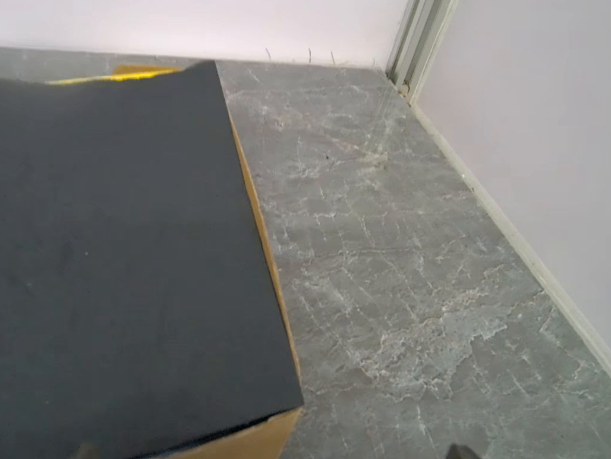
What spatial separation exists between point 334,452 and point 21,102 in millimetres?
227

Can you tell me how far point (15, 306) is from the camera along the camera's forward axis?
133 millimetres

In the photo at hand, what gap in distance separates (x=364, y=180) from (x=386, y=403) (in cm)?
16.1

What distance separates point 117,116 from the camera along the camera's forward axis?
0.212m

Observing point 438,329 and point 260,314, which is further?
point 438,329

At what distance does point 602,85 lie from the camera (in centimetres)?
29.1

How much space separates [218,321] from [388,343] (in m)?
0.107

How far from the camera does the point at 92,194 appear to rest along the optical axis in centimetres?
17.4

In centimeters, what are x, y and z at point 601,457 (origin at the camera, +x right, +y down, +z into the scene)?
(13.9, 10.2, 20.1)

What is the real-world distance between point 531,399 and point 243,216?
0.169 m

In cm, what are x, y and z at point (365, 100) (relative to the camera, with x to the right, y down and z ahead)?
(5.5, -11.5, 39.5)

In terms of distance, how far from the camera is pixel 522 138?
13.52 inches

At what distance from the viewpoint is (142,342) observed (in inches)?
5.32

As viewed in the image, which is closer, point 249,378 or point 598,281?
point 249,378

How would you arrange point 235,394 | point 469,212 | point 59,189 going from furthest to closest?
point 469,212
point 59,189
point 235,394

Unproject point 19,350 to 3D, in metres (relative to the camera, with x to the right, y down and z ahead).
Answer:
(-0.096, 0.038, 0.124)

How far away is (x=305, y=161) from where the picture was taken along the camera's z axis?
309mm

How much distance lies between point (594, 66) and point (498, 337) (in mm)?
195

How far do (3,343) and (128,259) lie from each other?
4.9 cm

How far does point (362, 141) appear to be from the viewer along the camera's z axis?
345 millimetres

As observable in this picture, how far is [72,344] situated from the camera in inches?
5.11

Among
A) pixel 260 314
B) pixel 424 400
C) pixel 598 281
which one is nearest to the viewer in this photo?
pixel 260 314
